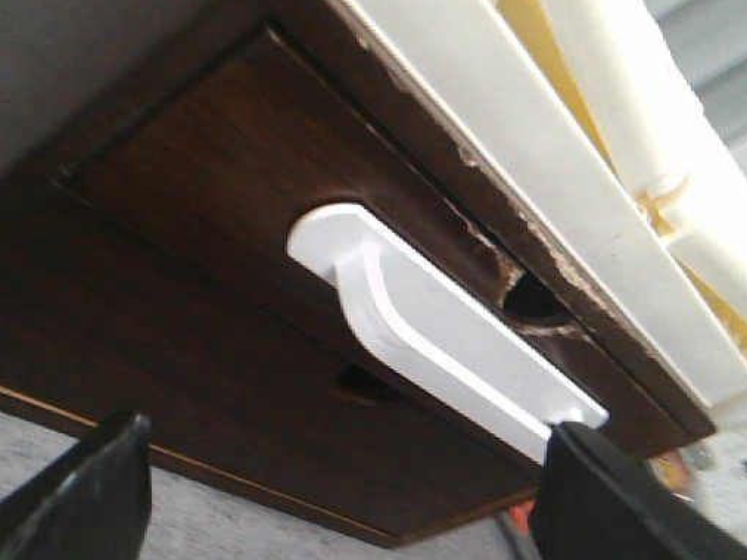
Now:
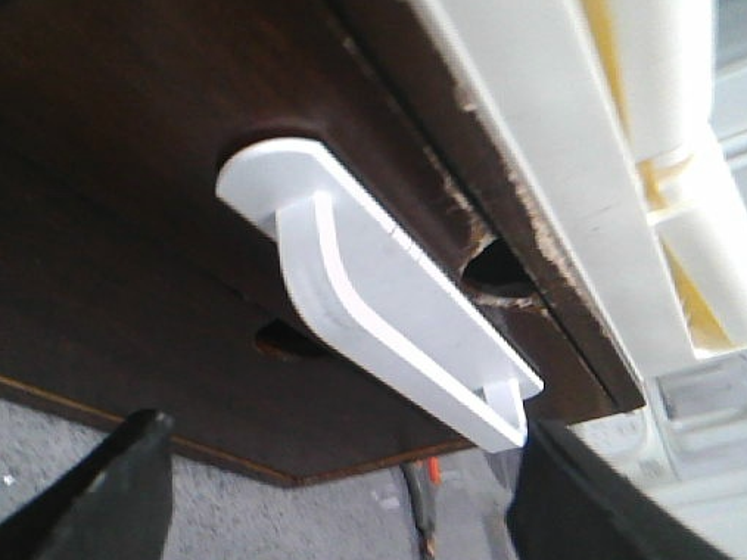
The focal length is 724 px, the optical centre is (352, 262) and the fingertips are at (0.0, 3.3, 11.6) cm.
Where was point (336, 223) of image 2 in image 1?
[383, 268]
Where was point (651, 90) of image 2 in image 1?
[625, 132]
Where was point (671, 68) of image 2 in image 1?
[636, 111]
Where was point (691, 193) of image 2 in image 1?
[693, 216]
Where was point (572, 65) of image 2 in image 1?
[554, 123]
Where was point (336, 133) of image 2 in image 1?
[373, 196]
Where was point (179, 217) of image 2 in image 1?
[262, 277]
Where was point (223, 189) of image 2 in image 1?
[292, 249]
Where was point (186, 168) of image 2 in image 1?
[263, 236]
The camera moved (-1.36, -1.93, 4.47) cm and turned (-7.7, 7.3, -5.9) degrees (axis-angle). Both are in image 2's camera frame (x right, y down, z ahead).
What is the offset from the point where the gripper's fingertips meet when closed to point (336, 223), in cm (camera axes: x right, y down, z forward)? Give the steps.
Same point in image 1: (383, 268)
Lens distortion: small
With the camera's turn undone = (383, 268) rotated by (7.7, -7.3, 5.9) degrees = (295, 169)
Parallax in y = 169 - 223 = -54 px
Pixels from centre = 169 - 262 = -93 px
Depth = (focal length · move down - pixels from centre · move ahead) / parallax = (724 · (-1.93) - (-93) · 4.47) / (-54) = (-1397.32 - (-415.71)) / (-54) = -981.61 / (-54) = 18.2 cm
Right of the camera = (x - centre x) · depth / focal length = (336 - 352) · 18.2 / 724 = -0.4 cm
Down from the camera = (y - centre y) · depth / focal length = (223 - 262) · 18.2 / 724 = -1.0 cm
From the fingertips = (right, down, depth) - fingertips = (-0.4, -1.0, 18.2) - (0.0, 3.3, 11.6) = (-0.4, -4.3, 6.6) cm
Between the fingers? no
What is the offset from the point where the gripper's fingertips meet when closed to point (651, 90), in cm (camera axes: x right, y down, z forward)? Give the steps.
Same point in image 1: (625, 132)
Lens distortion: small
With the camera's turn undone = (625, 132) rotated by (7.7, -7.3, 5.9) degrees = (547, 60)
Parallax in x = 547 - 651 = -104 px
Pixels from centre = 547 - 352 = 195 px
Depth = (focal length · move right - pixels from centre · move ahead) / parallax = (724 · (-1.36) - 195 · 4.47) / (-104) = (-984.64 - 871.65) / (-104) = -1856.29 / (-104) = 17.8 cm
Right of the camera = (x - centre x) · depth / focal length = (651 - 352) · 17.8 / 724 = 7.4 cm
Down from the camera = (y - centre y) · depth / focal length = (90 - 262) · 17.8 / 724 = -4.2 cm
From the fingertips = (right, down, depth) - fingertips = (7.4, -4.2, 17.8) - (0.0, 3.3, 11.6) = (7.4, -7.5, 6.2) cm
Between the fingers? no
